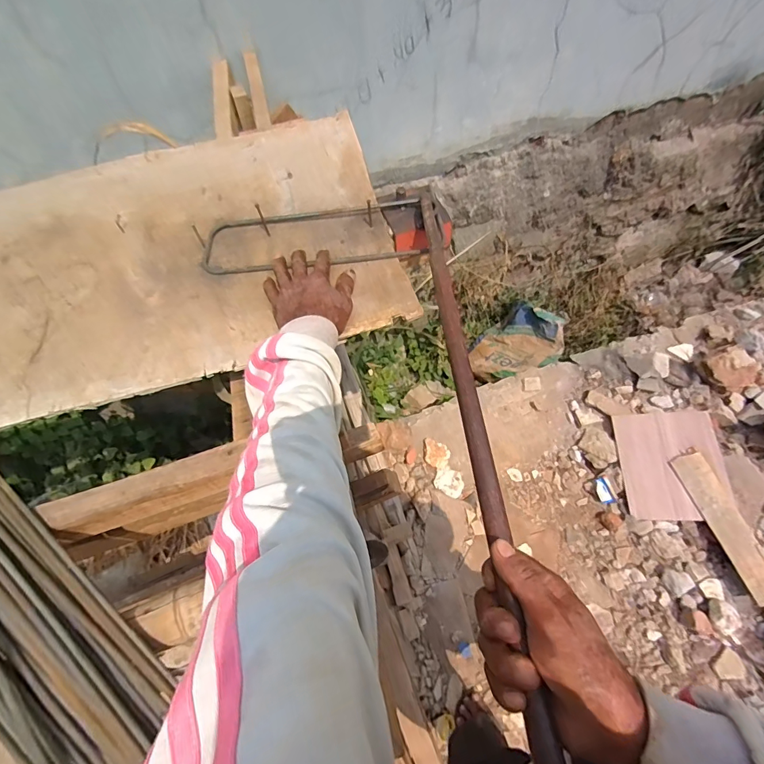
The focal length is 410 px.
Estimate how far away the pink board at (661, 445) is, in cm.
134.1
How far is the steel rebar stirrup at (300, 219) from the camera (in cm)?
60.8
